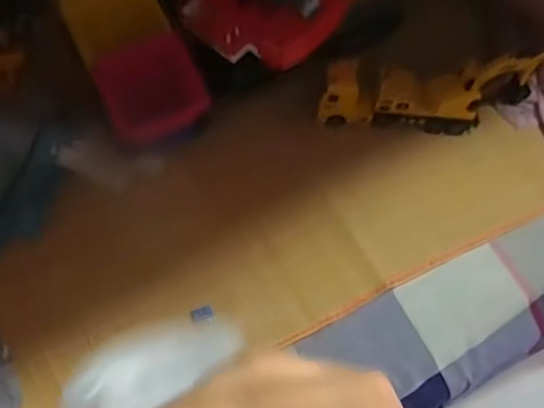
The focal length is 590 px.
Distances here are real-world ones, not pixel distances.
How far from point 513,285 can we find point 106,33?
796 mm

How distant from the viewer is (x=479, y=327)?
0.963 metres

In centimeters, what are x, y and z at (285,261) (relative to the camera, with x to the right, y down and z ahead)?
(2.1, 10.6, 103.5)

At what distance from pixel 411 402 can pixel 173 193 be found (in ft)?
1.808

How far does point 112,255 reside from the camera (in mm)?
1015

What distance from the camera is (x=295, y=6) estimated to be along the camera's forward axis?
0.926 m

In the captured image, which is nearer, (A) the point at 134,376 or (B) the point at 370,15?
(A) the point at 134,376

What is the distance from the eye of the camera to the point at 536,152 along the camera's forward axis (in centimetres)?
111.3

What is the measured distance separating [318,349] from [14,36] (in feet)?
2.581

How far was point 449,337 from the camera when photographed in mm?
956

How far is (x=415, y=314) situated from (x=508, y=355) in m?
0.196

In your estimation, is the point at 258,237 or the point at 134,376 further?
the point at 258,237

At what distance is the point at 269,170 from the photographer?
1.078m

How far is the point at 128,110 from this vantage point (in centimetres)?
94.2

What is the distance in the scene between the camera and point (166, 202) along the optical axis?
3.504 ft

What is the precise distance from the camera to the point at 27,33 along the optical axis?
1116mm

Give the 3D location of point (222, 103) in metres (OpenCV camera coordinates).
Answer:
(-0.094, -0.172, 1.104)

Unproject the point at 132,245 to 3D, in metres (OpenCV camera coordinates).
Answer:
(-0.250, 0.077, 1.031)

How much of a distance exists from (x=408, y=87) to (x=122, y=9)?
513 mm

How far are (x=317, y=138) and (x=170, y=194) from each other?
27.8cm
